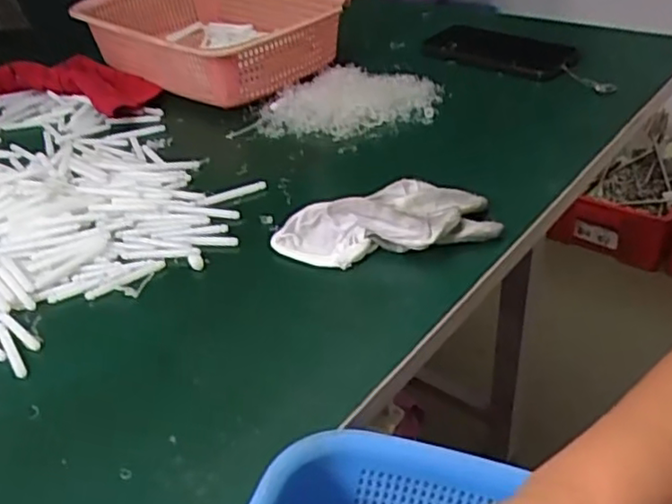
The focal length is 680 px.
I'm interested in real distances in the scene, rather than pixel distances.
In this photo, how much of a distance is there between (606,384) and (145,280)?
3.585 feet

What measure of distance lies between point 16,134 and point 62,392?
15.11 inches

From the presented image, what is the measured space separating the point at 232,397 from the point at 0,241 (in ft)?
0.851

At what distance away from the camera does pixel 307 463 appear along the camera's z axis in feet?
1.102

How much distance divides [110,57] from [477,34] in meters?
0.403

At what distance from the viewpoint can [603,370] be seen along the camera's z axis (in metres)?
1.321

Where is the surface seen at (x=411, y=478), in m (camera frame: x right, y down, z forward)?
(0.039, 0.118, 0.352)

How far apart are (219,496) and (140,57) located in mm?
506

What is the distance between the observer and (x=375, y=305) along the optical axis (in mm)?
441

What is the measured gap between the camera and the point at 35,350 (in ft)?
1.396

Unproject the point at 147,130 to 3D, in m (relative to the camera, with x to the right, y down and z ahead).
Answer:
(-0.185, -0.119, 0.663)

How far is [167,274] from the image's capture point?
0.485 m

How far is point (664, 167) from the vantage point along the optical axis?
1.551m

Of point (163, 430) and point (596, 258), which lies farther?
point (596, 258)

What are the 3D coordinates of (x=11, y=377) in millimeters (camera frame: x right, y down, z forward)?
(-197, 76, 405)

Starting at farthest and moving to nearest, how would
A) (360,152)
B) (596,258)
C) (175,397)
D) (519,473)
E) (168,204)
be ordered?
1. (596,258)
2. (360,152)
3. (168,204)
4. (175,397)
5. (519,473)

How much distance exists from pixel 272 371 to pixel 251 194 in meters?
0.199

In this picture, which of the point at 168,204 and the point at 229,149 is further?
the point at 229,149

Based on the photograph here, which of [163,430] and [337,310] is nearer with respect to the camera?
[163,430]

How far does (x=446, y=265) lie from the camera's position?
461mm

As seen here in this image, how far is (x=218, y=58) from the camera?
24.64 inches

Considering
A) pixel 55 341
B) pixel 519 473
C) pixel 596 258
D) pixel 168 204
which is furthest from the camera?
pixel 596 258

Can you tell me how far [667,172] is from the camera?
1.552m
